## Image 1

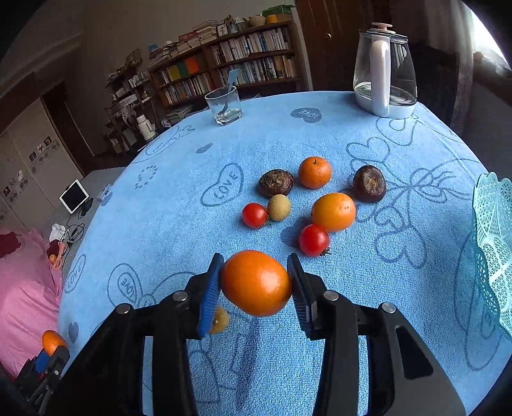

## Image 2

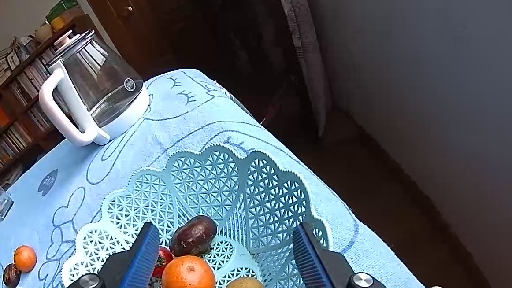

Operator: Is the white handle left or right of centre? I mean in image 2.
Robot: left
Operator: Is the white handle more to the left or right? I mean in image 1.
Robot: right
